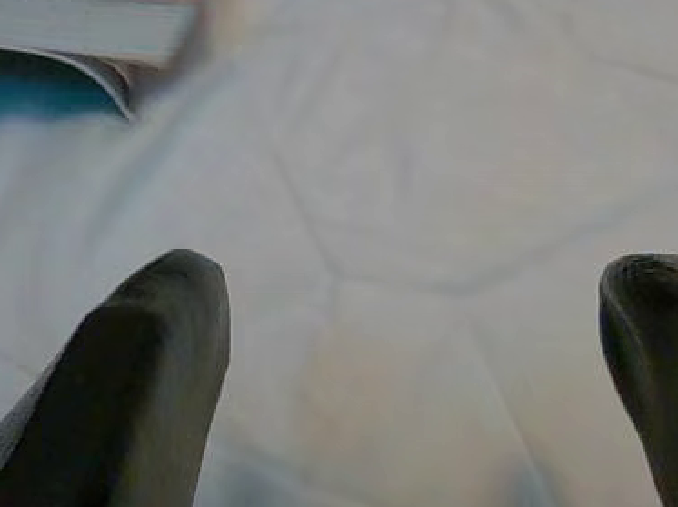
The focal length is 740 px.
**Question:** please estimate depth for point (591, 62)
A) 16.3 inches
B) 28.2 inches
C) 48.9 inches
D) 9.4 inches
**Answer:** D)

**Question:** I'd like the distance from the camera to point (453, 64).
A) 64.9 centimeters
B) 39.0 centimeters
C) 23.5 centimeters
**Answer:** C)

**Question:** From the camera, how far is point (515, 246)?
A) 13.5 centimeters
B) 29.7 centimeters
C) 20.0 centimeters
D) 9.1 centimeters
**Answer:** C)

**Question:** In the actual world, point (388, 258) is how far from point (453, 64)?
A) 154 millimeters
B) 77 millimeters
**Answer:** B)

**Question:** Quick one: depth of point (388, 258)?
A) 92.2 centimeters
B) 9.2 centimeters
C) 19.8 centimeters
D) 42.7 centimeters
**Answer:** C)

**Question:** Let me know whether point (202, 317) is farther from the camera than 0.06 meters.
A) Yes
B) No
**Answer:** A)

